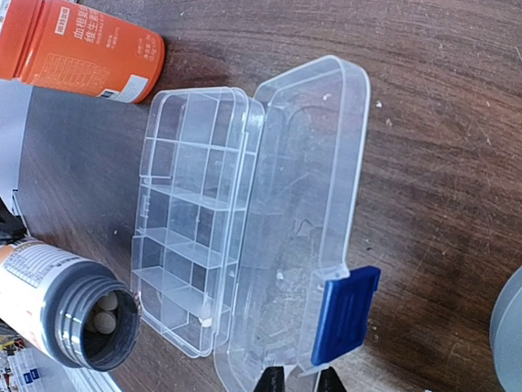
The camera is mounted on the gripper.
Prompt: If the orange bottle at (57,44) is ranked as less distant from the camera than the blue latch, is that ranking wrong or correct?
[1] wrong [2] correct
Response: 1

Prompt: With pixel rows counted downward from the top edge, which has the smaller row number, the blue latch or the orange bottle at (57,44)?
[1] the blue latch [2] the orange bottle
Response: 2

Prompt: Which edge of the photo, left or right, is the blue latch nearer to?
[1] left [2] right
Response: 2

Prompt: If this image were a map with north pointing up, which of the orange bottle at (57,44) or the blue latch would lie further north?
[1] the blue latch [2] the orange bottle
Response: 2

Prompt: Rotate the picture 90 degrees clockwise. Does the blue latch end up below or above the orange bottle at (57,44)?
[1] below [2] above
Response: 1

